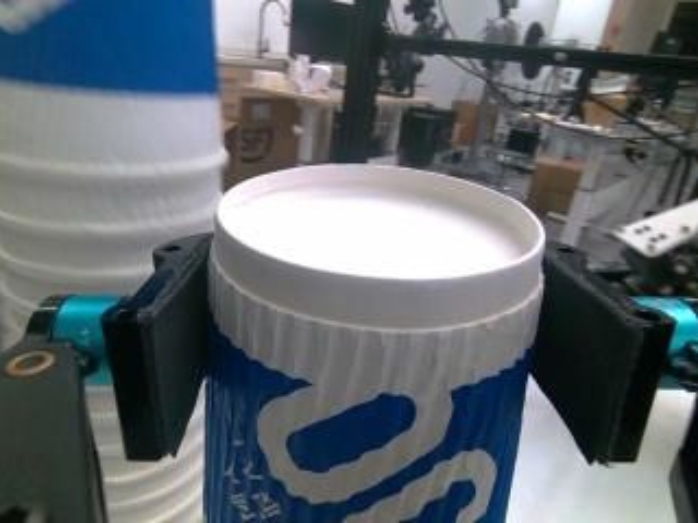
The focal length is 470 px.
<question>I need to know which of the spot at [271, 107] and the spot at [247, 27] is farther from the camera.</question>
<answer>spot at [247, 27]</answer>
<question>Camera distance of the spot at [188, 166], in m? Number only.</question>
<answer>0.14</answer>
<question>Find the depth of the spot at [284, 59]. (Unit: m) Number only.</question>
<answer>3.29</answer>
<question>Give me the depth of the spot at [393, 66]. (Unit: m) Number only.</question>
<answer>3.84</answer>
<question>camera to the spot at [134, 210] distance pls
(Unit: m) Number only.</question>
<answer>0.13</answer>
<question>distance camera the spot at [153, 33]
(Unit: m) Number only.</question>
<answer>0.12</answer>
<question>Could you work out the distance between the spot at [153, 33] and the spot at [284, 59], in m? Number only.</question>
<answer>3.48</answer>
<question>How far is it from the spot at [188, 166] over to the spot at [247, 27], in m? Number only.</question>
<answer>3.63</answer>
